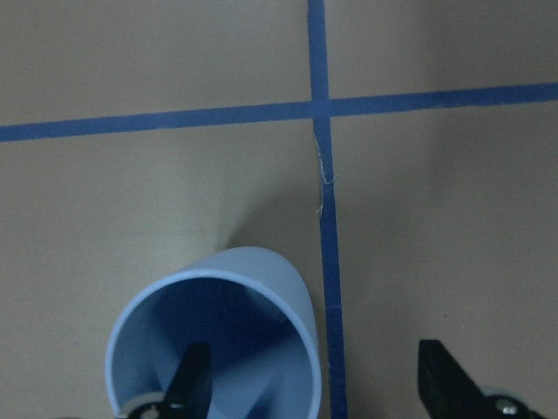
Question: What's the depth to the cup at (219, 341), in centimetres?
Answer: 22.5 centimetres

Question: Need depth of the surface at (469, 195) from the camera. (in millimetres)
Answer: 229 millimetres

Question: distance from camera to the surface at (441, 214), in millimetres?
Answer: 232 millimetres

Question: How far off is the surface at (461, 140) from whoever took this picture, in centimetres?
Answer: 22.7 centimetres

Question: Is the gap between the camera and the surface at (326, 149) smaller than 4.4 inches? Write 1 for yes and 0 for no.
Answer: 0

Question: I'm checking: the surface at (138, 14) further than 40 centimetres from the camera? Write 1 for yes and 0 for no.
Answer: 0

